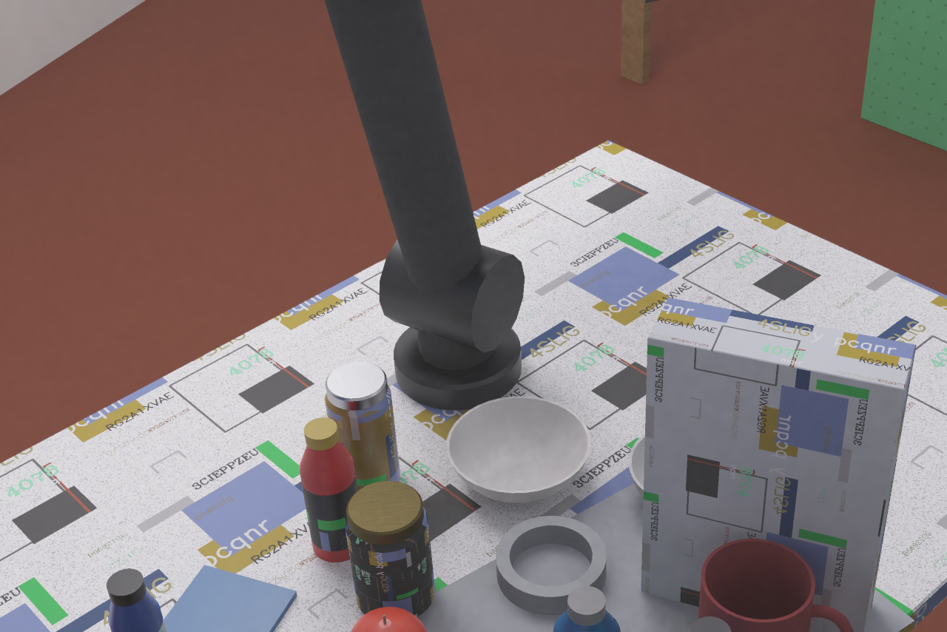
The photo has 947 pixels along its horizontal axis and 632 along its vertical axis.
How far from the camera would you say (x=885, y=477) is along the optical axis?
42.79 inches

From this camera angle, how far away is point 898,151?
370.7 cm

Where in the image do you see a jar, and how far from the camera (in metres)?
(364, 420), 1.325 metres

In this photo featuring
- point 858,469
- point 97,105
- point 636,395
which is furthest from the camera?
point 97,105

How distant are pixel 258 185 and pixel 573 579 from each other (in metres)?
2.609

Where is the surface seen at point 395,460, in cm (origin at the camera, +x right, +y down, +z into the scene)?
(-7.7, 14.3, 138.3)

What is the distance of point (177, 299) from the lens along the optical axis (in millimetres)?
3337

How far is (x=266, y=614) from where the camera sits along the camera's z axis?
1.267 m

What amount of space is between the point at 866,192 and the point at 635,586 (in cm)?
249.4

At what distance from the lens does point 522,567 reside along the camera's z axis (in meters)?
1.305

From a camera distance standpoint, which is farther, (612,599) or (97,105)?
(97,105)

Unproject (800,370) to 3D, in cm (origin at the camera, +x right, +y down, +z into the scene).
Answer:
(24.7, 4.1, 106.0)

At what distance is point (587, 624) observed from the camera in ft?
3.609

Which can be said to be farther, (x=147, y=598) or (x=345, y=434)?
(x=345, y=434)

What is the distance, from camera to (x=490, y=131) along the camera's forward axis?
12.832 ft

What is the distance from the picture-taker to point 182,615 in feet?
4.173

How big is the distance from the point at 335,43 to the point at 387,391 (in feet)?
10.605

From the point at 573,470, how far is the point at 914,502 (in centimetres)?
32.9
